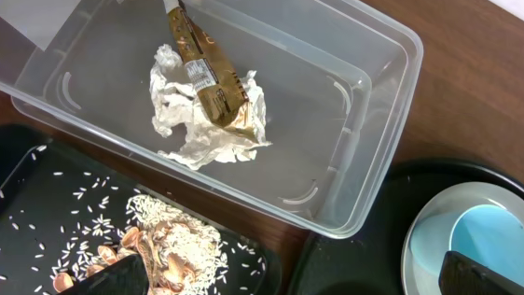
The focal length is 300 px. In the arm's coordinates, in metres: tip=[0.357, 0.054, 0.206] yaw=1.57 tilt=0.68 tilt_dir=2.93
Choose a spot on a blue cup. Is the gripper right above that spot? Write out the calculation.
Blue cup: at (483, 231)
Going straight down, the gripper lands at: (259, 239)
Offset right in the image ≈ 0.206 m
Offset up in the image ≈ 0.008 m
Image right, in the arm's axes = (cos(yaw), sin(yaw)) = (cos(1.57), sin(1.57)) = (0.001, 1.000)
Image up, in the arm's axes = (-sin(yaw), cos(yaw)) = (-1.000, 0.001)
Move = offset right × image right + offset up × image up = 0.206 × (0.001, 1.000) + 0.008 × (-1.000, 0.001) = (-0.008, 0.206) m
Goal = tip + move = (0.357, 0.054) + (-0.008, 0.206) = (0.349, 0.260) m
Distance to move = √((-0.008)² + 0.206²) = 0.206 m
Lined up (within 0.02 m)? 0.206 ≥ 0.02, so no
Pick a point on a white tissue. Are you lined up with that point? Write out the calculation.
White tissue: at (213, 144)
Going straight down, the gripper lands at: (259, 239)
Offset right in the image ≈ -0.045 m
Offset up in the image ≈ 0.082 m
Image right, in the arm's axes = (cos(yaw), sin(yaw)) = (cos(1.57), sin(1.57)) = (0.001, 1.000)
Image up, in the arm's axes = (-sin(yaw), cos(yaw)) = (-1.000, 0.001)
Move = offset right × image right + offset up × image up = -0.045 × (0.001, 1.000) + 0.082 × (-1.000, 0.001) = (-0.082, -0.045) m
Goal = tip + move = (0.357, 0.054) + (-0.082, -0.045) = (0.275, 0.009) m
Distance to move = √((-0.082)² + (-0.045)²) = 0.094 m
Lined up (within 0.02 m)? 0.094 ≥ 0.02, so no
